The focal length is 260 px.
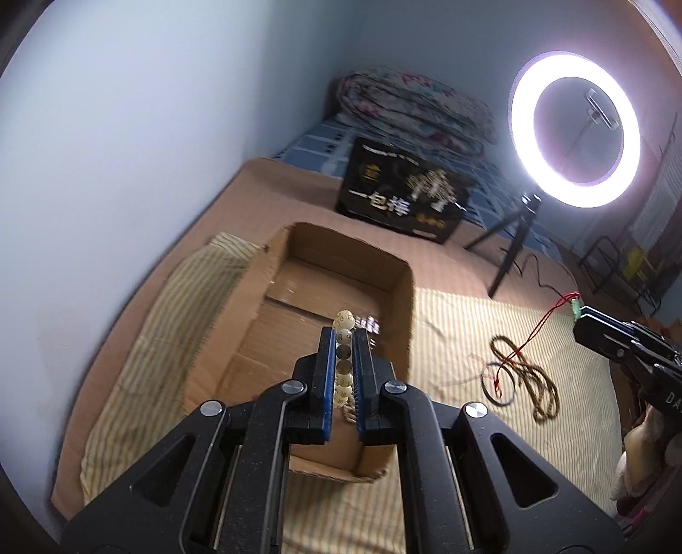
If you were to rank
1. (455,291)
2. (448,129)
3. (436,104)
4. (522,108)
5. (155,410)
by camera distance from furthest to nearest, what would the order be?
(448,129), (436,104), (455,291), (522,108), (155,410)

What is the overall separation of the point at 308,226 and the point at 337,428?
236 millimetres

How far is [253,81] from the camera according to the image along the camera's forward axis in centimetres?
38.9

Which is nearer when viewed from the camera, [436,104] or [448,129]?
[436,104]

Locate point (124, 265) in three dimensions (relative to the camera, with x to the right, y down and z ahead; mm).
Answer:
(-275, -4, 249)

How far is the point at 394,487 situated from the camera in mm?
190

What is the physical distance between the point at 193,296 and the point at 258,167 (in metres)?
0.344

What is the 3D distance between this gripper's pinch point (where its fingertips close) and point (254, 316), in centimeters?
18.4

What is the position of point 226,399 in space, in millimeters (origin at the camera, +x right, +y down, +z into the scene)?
(-110, 126, 213)

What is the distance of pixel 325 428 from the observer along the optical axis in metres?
0.068

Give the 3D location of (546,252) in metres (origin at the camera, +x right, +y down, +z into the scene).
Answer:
(0.673, -0.055, 0.670)

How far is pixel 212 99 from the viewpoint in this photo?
307mm

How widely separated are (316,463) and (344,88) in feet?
3.759

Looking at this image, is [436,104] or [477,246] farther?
[436,104]

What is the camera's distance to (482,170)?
111.6cm

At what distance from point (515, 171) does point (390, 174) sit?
1.442 metres

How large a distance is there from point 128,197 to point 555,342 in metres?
0.725

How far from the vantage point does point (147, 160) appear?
23.4 centimetres

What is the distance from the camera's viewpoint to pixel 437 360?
30.9cm

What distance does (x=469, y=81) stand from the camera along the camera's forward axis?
1036mm

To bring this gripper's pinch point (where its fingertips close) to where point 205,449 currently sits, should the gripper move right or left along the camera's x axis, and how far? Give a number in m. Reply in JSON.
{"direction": "left", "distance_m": 0.035}

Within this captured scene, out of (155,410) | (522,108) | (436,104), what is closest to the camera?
(155,410)

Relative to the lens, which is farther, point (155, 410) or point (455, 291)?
point (455, 291)

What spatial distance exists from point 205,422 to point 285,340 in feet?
0.723

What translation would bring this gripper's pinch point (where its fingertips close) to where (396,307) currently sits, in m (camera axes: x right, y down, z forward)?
(0.068, 0.013, 0.190)

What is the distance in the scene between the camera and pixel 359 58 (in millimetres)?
1045

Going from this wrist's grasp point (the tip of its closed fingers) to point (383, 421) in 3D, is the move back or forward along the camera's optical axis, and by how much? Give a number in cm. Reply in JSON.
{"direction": "back", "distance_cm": 6.2}
